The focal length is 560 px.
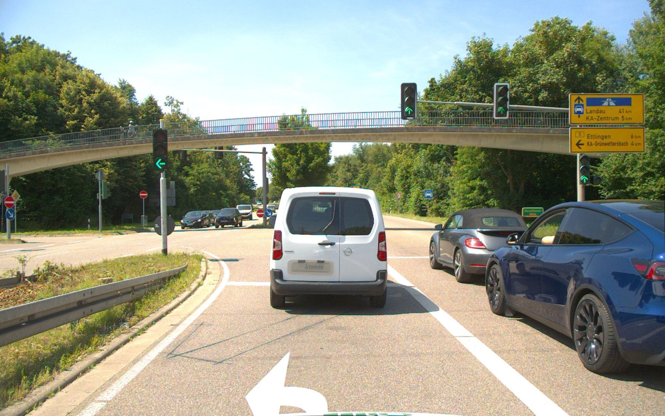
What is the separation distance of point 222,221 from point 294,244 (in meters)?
37.5

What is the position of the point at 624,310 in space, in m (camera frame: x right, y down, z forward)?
(2.49, 0.87, 4.86)

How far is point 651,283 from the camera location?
4.71m

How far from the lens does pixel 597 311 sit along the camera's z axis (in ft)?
17.4

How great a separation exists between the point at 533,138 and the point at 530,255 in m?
29.2

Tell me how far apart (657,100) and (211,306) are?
24.2 metres

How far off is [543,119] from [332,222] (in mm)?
33028

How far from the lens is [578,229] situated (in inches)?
248

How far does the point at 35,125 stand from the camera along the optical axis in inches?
2101

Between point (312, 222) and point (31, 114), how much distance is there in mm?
56669

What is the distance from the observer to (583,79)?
38045 mm

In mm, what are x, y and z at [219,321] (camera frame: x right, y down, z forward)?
(-1595, 1486, 7494)

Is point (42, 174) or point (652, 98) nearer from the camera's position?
point (652, 98)

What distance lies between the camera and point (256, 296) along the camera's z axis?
9.52m

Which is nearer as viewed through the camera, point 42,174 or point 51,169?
point 51,169

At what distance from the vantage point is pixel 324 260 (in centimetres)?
791

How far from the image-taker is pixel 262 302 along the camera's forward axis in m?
8.82

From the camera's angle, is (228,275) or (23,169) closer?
(228,275)

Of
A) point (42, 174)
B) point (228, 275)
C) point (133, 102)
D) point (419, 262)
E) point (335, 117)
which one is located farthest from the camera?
point (133, 102)

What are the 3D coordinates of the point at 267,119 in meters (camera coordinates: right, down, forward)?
(-4.79, -5.54, 38.02)

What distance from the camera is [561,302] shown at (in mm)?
6203

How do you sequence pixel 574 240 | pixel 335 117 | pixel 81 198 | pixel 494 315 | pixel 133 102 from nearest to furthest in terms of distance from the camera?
pixel 574 240 → pixel 494 315 → pixel 335 117 → pixel 81 198 → pixel 133 102

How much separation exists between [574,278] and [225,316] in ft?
14.9
